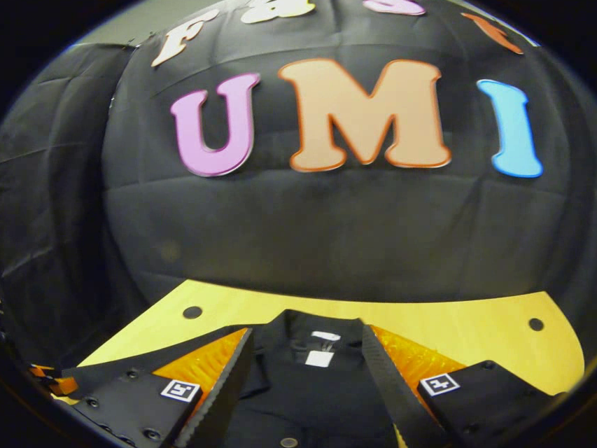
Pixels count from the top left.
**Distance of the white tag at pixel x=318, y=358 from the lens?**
11.5 inches

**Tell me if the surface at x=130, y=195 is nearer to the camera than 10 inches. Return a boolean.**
false

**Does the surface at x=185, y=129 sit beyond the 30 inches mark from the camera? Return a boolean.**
false

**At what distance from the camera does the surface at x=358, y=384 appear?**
9.0 inches

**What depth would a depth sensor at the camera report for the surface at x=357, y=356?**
11.1 inches

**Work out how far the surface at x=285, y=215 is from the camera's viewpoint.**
20.5 inches

